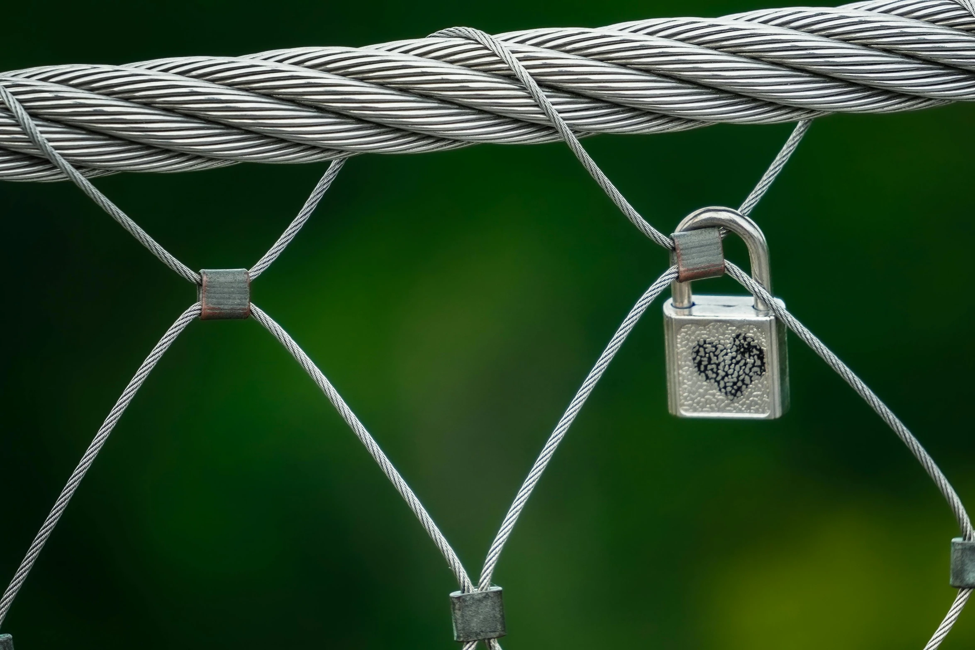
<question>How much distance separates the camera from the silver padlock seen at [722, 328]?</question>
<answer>Approximately 384 millimetres.</answer>
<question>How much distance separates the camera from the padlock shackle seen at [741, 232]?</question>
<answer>Approximately 376 millimetres.</answer>
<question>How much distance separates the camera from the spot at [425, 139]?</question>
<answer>Approximately 336 millimetres.</answer>
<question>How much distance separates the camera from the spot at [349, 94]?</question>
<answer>Approximately 330 millimetres.</answer>
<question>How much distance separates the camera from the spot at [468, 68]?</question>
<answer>Approximately 333 millimetres.</answer>
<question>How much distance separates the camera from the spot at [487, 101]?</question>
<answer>Approximately 332 millimetres.</answer>
